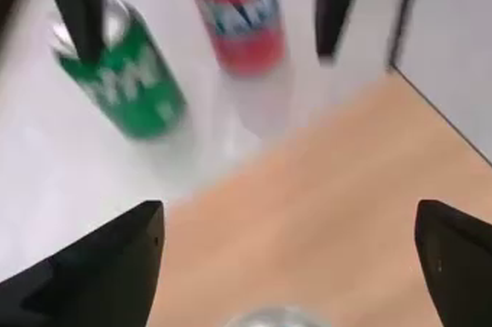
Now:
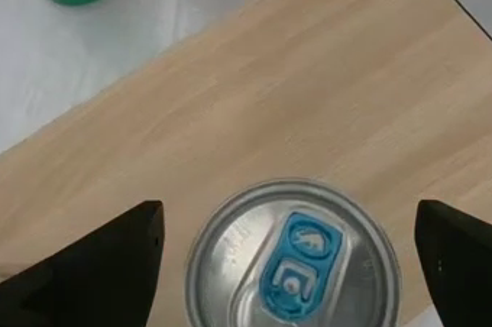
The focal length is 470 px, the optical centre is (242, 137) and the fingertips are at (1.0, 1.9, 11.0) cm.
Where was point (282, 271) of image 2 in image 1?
out of view
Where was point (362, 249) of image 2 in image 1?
out of view
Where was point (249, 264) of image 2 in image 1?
out of view
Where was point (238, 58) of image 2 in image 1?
[274, 189]
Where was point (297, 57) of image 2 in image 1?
[324, 190]
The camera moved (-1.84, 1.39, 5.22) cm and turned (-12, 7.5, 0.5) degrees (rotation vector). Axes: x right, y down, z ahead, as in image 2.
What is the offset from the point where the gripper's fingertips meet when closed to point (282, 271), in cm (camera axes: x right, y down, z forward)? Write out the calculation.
Same point in image 1: out of view, so can't triangulate
Estimated depth ≈ 11.9 cm
Right of the camera = (x − centre x) × depth / focal length = (282 − 242) × 11.9 / 470 = 1.0 cm
Down from the camera = (y − centre y) × depth / focal length = (271 − 137) × 11.9 / 470 = 3.4 cm
Offset = (right, down, depth) − fingertips = (1.0, 3.4, 11.9) − (1.0, 1.9, 11.0) = (0.0, 1.5, 0.9) cm
Between the fingers? maybe
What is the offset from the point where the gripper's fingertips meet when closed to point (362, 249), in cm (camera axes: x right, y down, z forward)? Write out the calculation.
Same point in image 1: out of view, so can't triangulate
Estimated depth ≈ 12.3 cm
Right of the camera = (x − centre x) × depth / focal length = (362 − 242) × 12.3 / 470 = 3.1 cm
Down from the camera = (y − centre y) × depth / focal length = (249 − 137) × 12.3 / 470 = 2.9 cm
Offset = (right, down, depth) − fingertips = (3.1, 2.9, 12.3) − (1.0, 1.9, 11.0) = (2.1, 1.0, 1.3) cm
Between the fingers? maybe
